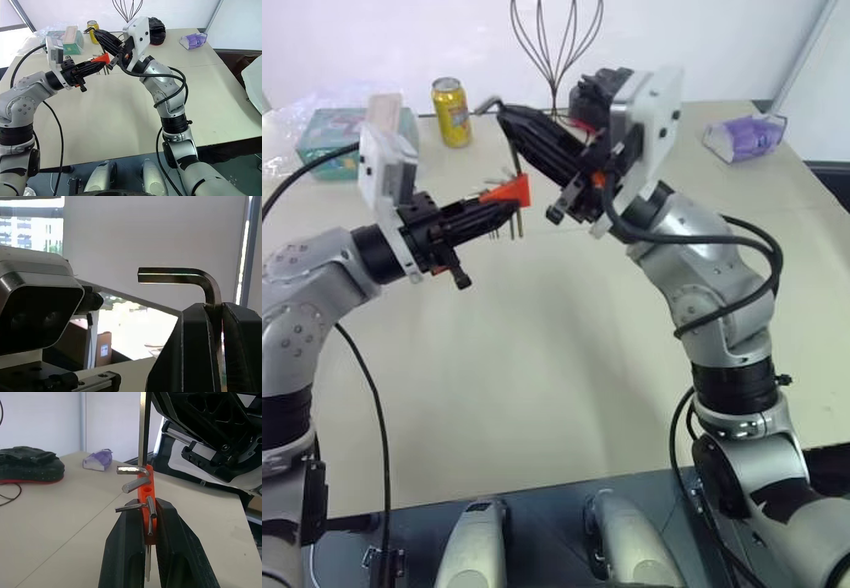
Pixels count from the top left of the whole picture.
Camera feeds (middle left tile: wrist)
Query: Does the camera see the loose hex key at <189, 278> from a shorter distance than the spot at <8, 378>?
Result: Yes.
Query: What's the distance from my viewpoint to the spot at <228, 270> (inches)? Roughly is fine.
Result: 32 inches.
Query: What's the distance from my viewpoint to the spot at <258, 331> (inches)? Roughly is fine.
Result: 3 inches.
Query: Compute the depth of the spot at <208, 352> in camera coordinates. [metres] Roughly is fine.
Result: 0.07 metres.
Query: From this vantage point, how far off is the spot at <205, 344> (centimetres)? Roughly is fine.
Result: 7 centimetres.
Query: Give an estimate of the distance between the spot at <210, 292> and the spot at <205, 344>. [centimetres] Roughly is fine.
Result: 4 centimetres.
